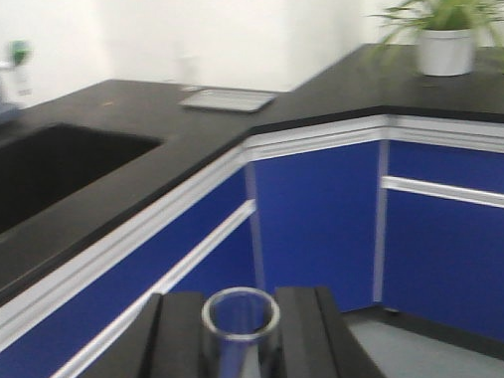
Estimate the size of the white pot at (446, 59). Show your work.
Real span ≈ 12.3 cm
Edge pixels: (446, 31), (446, 76)
Span in pixels = 76 - 31 = 45 px
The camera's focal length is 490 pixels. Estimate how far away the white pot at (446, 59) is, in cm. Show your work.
Distance from the camera = focal length * real span / span in pixels = 490 * 12.3 / 45 = 133.9 cm
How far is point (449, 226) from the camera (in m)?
1.338
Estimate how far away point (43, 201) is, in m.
1.317
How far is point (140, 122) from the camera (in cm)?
126.8
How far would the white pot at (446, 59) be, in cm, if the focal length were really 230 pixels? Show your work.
Distance from the camera = focal length * real span / span in pixels = 230 * 12.3 / 45 = 62.9 cm
